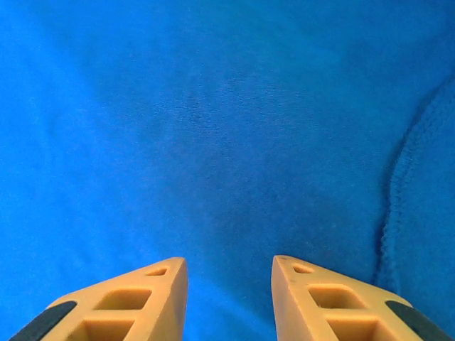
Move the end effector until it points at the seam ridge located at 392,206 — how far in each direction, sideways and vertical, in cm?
5.6 to the right / 1.9 up
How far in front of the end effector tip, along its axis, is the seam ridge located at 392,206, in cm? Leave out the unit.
1.1
